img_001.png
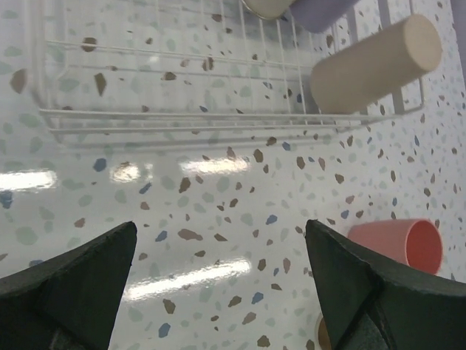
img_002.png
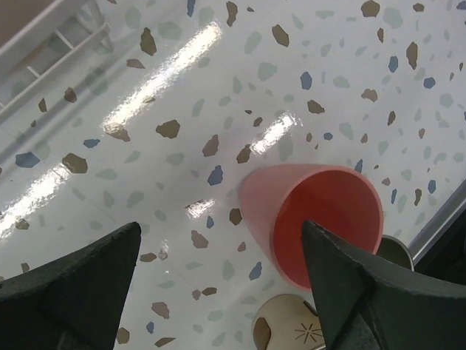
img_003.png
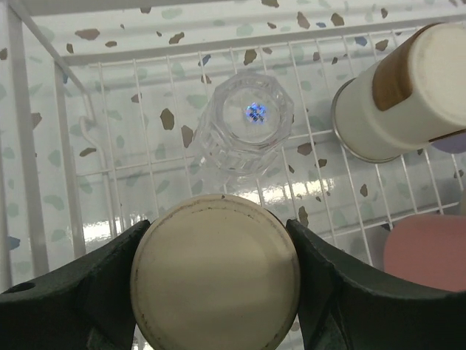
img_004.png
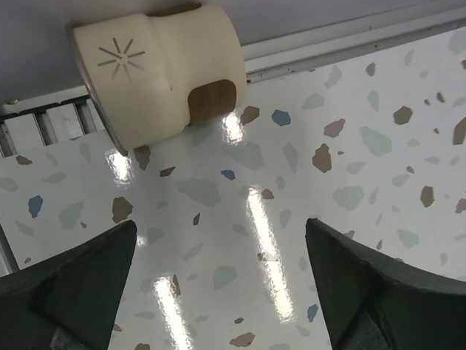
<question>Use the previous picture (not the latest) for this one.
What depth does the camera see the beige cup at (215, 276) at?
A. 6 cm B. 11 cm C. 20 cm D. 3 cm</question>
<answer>B</answer>
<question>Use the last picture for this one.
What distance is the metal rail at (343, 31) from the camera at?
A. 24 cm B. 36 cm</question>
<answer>A</answer>
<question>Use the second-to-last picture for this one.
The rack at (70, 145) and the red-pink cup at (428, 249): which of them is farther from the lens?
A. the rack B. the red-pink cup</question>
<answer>A</answer>
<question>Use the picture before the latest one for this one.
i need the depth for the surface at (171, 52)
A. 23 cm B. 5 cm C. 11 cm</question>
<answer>A</answer>
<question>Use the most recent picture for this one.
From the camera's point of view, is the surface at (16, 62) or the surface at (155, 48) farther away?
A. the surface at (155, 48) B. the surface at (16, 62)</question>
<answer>B</answer>
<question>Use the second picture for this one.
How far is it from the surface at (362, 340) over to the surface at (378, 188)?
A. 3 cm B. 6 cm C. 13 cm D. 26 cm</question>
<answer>D</answer>
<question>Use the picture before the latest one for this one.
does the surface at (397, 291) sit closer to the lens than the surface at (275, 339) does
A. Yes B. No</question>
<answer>A</answer>
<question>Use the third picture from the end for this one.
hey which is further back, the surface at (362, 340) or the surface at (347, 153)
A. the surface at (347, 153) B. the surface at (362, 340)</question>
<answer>A</answer>
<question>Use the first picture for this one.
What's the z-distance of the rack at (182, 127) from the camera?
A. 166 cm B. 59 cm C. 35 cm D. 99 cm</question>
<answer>C</answer>
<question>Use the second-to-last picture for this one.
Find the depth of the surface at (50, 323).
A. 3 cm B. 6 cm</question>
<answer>B</answer>
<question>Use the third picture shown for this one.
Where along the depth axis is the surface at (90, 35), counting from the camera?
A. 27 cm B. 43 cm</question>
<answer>A</answer>
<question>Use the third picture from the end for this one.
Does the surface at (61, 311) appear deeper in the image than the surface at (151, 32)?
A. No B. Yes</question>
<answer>A</answer>
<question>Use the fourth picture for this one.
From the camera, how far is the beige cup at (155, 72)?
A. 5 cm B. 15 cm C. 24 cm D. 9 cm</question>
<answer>B</answer>
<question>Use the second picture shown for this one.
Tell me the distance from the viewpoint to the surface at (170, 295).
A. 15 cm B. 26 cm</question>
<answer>B</answer>
